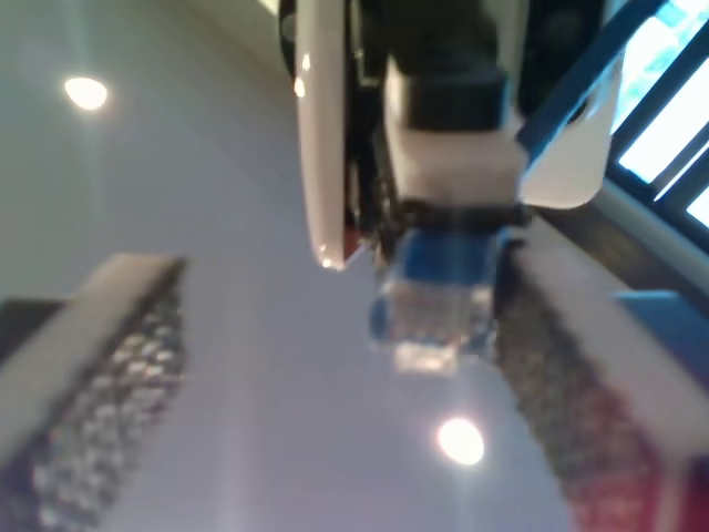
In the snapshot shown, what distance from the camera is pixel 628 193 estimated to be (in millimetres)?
2071

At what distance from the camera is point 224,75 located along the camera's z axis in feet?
6.125

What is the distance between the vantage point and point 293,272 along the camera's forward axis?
1539 mm

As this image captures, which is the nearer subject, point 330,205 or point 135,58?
point 330,205

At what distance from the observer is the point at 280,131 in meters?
1.787

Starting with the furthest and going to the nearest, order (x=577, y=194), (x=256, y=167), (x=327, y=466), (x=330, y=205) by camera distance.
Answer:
(x=256, y=167) > (x=327, y=466) > (x=577, y=194) > (x=330, y=205)

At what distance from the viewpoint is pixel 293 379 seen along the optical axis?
1.405 meters

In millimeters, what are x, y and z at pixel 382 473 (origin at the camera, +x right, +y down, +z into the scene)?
(61, 397, 1323)

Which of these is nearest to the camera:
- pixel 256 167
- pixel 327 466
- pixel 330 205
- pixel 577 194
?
pixel 330 205

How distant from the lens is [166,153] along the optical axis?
169.8 cm

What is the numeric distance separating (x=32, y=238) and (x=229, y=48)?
0.794 metres

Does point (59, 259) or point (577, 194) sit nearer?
point (577, 194)

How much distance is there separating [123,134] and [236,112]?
296 millimetres

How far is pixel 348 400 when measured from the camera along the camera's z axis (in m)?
1.388

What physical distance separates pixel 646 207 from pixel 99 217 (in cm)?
154.6

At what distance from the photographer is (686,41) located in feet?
6.988

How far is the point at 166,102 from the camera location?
5.846 ft

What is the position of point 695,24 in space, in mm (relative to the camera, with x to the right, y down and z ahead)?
(1085, -775, 2146)

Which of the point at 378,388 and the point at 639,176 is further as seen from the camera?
the point at 639,176

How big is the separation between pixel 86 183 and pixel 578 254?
1.383m

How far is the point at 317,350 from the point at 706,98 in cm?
149.4

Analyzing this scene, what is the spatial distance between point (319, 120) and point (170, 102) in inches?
69.79

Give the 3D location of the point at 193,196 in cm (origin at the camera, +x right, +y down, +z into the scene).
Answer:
(-38.6, -17.9, 164.4)
